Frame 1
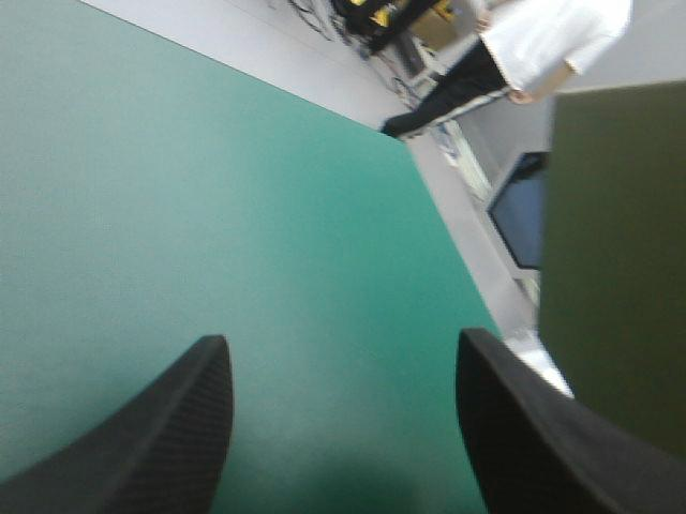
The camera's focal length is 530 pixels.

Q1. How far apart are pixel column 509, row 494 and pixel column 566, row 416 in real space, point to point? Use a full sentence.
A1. Taking depth into account, pixel column 509, row 494 and pixel column 566, row 416 are 1.9 centimeters apart.

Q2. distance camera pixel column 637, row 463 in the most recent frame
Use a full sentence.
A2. From where the picture was taken, pixel column 637, row 463 in the most recent frame is about 6.7 centimeters away.

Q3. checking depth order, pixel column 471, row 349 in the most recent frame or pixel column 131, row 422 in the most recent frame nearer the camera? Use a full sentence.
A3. Between pixel column 471, row 349 in the most recent frame and pixel column 131, row 422 in the most recent frame, the one that comes first in depth is pixel column 131, row 422 in the most recent frame.

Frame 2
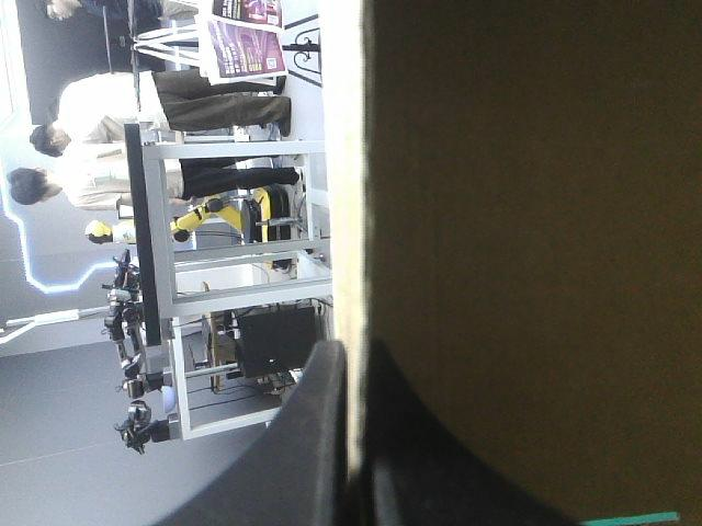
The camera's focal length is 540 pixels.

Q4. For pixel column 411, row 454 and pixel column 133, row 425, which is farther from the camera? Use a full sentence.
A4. When pixel column 411, row 454 and pixel column 133, row 425 are compared by camera distance, the farther is pixel column 133, row 425.

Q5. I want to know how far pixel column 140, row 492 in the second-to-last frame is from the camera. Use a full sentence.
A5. In camera coordinates, pixel column 140, row 492 in the second-to-last frame has a depth of 7.1 centimeters.

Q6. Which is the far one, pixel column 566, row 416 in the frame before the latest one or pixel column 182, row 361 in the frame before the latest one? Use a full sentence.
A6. Of the pair pixel column 566, row 416 in the frame before the latest one and pixel column 182, row 361 in the frame before the latest one, the one farther out is pixel column 182, row 361 in the frame before the latest one.

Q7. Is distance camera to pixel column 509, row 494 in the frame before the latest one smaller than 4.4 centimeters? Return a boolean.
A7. false

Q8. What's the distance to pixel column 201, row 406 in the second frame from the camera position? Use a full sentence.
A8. Pixel column 201, row 406 in the second frame lies at roughly 315.6 centimeters from the camera.

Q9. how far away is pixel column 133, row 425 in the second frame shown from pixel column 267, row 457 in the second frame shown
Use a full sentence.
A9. The Euclidean distance from pixel column 267, row 457 in the second frame shown to pixel column 133, row 425 in the second frame shown measures 274.5 centimeters.

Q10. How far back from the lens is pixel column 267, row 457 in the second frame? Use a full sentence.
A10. The camera sees pixel column 267, row 457 in the second frame at a depth of 7.4 centimeters.

